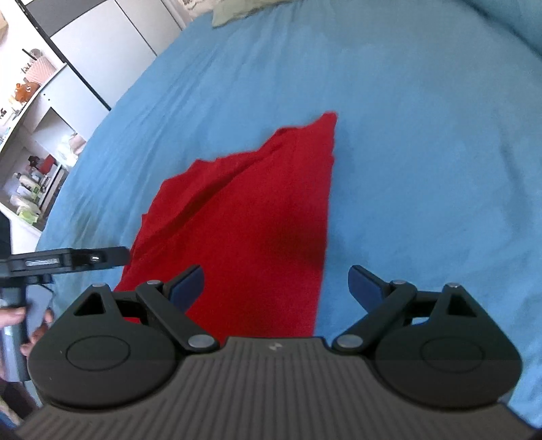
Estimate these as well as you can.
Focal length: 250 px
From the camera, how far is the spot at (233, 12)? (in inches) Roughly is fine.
29in
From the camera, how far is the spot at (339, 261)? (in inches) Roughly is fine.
7in
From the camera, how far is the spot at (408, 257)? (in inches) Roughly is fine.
6in
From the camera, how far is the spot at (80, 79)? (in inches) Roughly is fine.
27in
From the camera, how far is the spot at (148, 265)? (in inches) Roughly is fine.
8in
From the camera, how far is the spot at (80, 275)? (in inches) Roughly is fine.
12in
